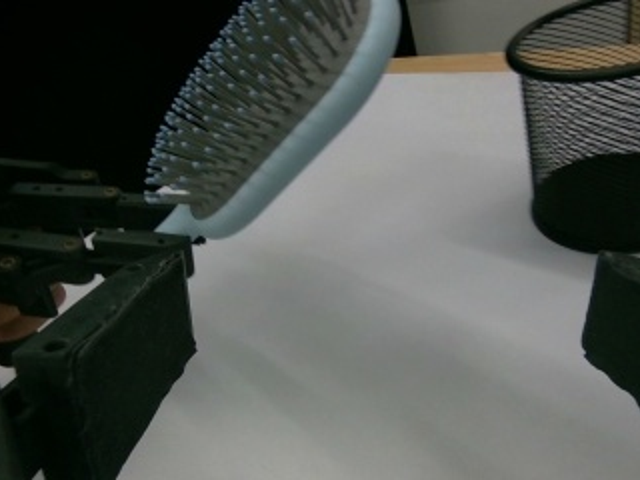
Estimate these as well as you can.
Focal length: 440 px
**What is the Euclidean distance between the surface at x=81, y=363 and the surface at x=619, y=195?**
21 cm.

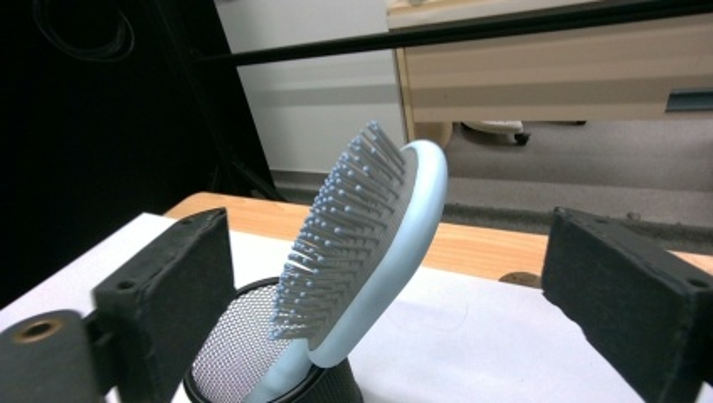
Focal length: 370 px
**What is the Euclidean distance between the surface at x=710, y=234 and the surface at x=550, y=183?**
49 cm.

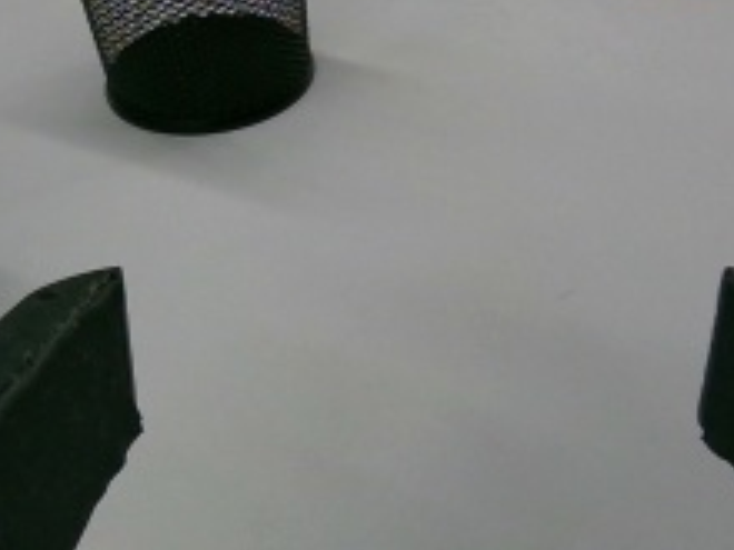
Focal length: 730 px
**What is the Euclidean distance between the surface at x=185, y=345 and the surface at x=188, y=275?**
3 cm.

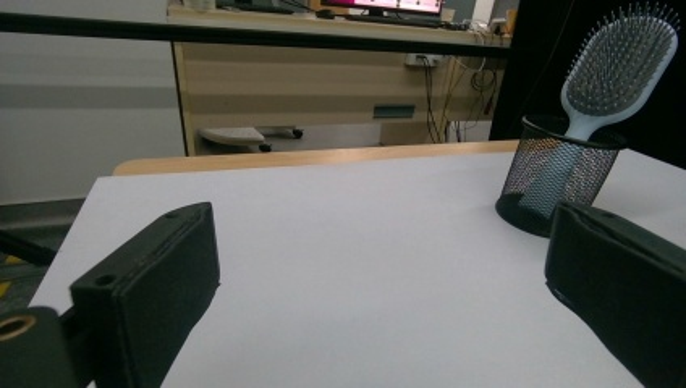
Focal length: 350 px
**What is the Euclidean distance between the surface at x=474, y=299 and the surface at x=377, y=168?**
23 cm.

